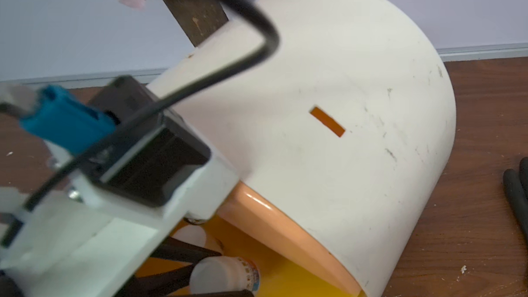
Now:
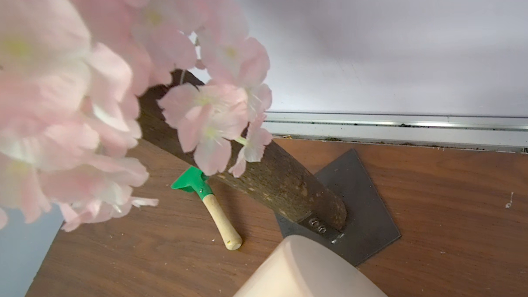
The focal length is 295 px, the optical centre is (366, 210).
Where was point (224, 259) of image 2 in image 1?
hidden
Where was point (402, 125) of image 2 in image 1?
hidden
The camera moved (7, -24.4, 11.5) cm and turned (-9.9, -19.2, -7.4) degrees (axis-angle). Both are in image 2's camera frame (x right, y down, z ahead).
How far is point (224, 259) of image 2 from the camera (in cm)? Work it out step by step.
Match in image 1: hidden, so can't triangulate
Depth by eye ≈ 42.9 cm
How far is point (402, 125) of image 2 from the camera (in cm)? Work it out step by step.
Match in image 1: hidden, so can't triangulate
Depth by eye ≈ 40.7 cm
